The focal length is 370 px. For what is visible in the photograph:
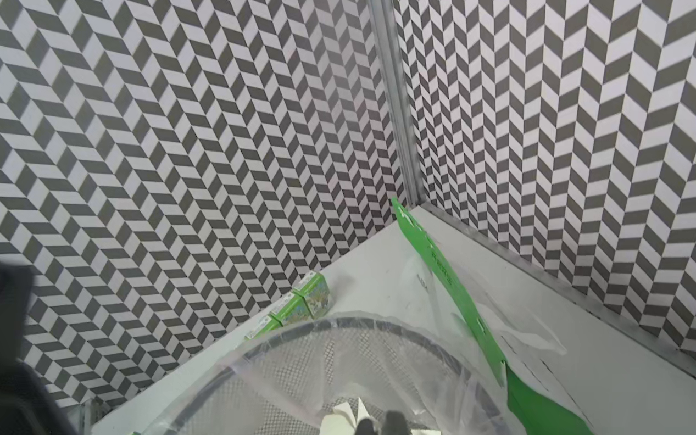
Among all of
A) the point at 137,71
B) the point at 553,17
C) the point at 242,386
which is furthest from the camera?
the point at 137,71

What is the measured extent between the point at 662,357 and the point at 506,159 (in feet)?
0.992

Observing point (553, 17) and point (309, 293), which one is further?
point (309, 293)

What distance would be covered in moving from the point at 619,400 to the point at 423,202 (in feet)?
1.527

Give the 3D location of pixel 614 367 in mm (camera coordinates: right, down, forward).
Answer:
(346, 182, 475)

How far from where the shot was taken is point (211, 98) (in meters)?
0.559

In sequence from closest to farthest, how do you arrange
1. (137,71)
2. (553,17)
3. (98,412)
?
1. (553,17)
2. (137,71)
3. (98,412)

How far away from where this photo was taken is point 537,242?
557mm

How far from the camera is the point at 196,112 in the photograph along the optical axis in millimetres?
556

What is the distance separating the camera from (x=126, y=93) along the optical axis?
1.650ft

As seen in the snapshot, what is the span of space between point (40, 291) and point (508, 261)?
739 mm

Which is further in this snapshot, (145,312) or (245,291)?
(245,291)

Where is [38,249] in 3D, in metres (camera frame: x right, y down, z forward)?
(-0.440, 0.043, 0.523)

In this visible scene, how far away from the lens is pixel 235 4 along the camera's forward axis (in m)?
0.527

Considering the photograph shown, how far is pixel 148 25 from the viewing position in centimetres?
48.6

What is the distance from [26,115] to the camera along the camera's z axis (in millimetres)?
461

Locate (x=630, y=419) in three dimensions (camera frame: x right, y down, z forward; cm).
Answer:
(33.0, 22.0, 42.6)

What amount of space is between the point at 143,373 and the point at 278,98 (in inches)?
20.88

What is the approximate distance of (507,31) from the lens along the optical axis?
454 millimetres

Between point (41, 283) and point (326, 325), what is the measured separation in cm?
50.4

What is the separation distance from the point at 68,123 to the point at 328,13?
0.405 m

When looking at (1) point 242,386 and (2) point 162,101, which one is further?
(2) point 162,101

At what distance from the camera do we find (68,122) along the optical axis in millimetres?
485
